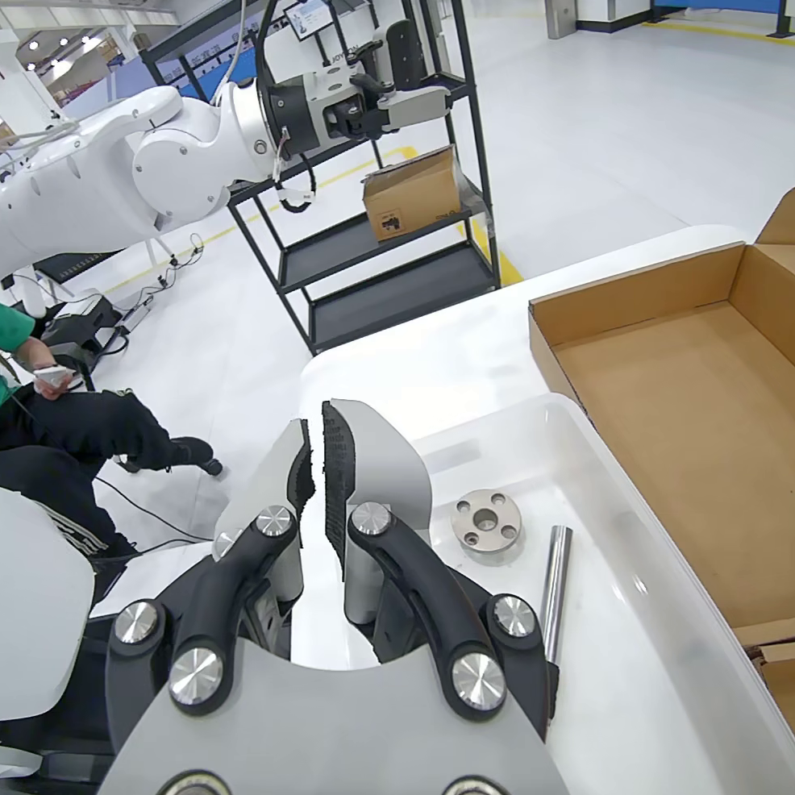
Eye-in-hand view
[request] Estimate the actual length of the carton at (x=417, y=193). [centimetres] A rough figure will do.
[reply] 31 cm
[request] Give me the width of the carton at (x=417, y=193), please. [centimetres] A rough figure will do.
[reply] 20 cm
